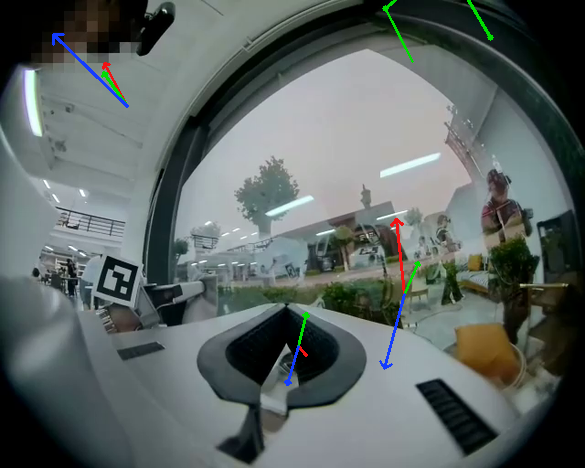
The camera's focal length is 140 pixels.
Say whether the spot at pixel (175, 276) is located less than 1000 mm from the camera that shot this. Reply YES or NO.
YES.
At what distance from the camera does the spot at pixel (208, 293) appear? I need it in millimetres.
Around 248 mm.
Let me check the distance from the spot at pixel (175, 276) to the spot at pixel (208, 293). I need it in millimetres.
Around 642 mm.
